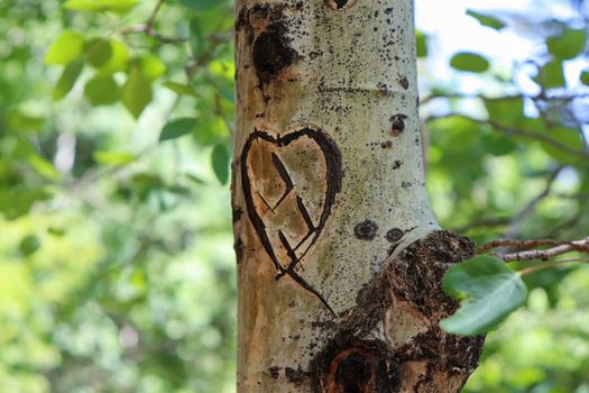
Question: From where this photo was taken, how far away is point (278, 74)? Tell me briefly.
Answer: Around 1002 millimetres.

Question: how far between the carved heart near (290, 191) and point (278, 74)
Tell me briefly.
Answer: Straight line: 86 millimetres.

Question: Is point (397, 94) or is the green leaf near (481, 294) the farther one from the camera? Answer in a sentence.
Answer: I'd go with point (397, 94).

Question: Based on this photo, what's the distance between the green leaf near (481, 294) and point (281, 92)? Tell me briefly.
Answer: About 232 millimetres.

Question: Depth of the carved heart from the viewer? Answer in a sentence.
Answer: I'd estimate 979 millimetres.

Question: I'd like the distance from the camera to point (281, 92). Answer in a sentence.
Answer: The depth is 1001 millimetres.

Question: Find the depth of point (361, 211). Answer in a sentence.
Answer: I'd estimate 975 millimetres.

